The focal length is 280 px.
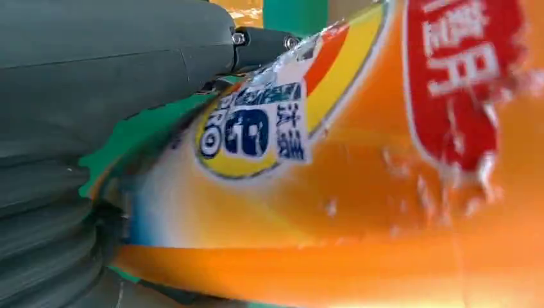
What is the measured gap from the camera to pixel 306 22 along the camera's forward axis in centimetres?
65.2
